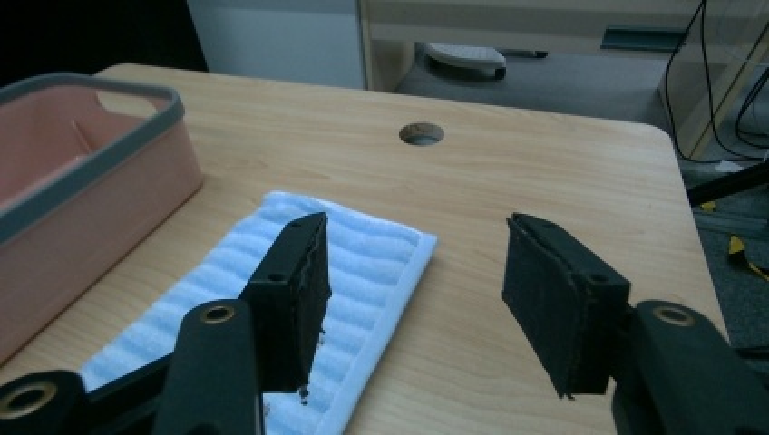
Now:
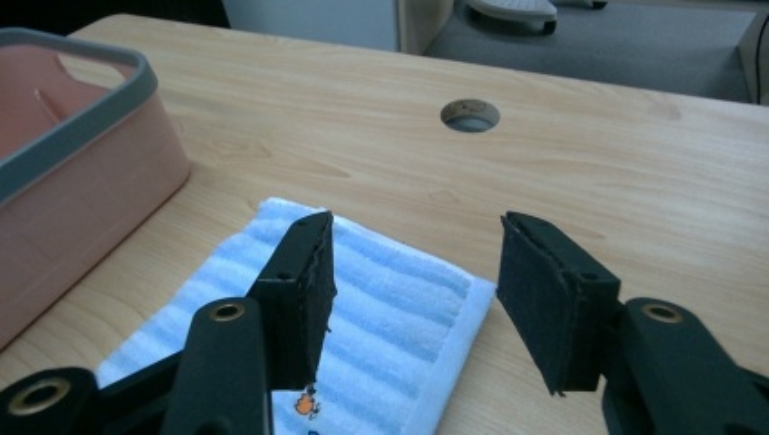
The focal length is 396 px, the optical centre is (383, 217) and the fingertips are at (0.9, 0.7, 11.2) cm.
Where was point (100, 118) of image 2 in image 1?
[137, 140]
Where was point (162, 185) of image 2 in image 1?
[183, 188]
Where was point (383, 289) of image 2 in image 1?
[359, 246]
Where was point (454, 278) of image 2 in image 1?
[409, 233]
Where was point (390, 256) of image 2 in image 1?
[363, 224]
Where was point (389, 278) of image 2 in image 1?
[363, 238]
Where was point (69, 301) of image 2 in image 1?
[98, 288]
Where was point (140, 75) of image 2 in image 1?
[172, 106]
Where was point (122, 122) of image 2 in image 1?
[152, 143]
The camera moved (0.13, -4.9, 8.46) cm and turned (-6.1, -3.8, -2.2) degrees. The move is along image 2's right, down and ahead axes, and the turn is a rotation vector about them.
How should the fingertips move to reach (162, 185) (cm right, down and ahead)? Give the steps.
Same point in image 1: (183, 188)
Lens distortion: small
Without the rotation = (183, 188) rotated by (6.1, 3.8, 2.2) degrees = (214, 140)
Shift in x = 214 - 162 = 52 px
Pixels from centre = 214 - 383 = -169 px
Depth = (focal length * move right - pixels from centre * move ahead) / shift = (396 * 0.13 - (-169) * 8.46) / 52 = (51.48 - (-1429.74)) / 52 = 1481.22 / 52 = 28.5 cm
Right of the camera: about -16.1 cm
Down from the camera: about -2.3 cm
From the fingertips = (right, down, depth) - fingertips = (-16.1, -2.3, 28.5) - (0.9, 0.7, 11.2) = (-17.0, -3.0, 17.3) cm
Between the fingers? no
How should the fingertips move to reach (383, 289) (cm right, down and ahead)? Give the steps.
Same point in image 1: (359, 246)
Lens distortion: small
Without the rotation = (359, 246) rotated by (6.1, 3.8, 2.2) degrees = (385, 203)
Shift in y = 203 - 289 = -86 px
Pixels from centre = 203 - 217 = -14 px
Depth = (focal length * move down - pixels from centre * move ahead) / shift = (396 * (-4.9) - (-14) * 8.46) / (-86) = (-1940.4 - (-118.44)) / (-86) = -1821.96 / (-86) = 21.2 cm
Right of the camera = (x - centre x) * depth / focal length = (383 - 383) * 21.2 / 396 = 0.0 cm
Down from the camera = (y - centre y) * depth / focal length = (289 - 217) * 21.2 / 396 = 3.9 cm
From the fingertips = (right, down, depth) - fingertips = (0.0, 3.9, 21.2) - (0.9, 0.7, 11.2) = (-0.9, 3.2, 10.0) cm
Between the fingers? no
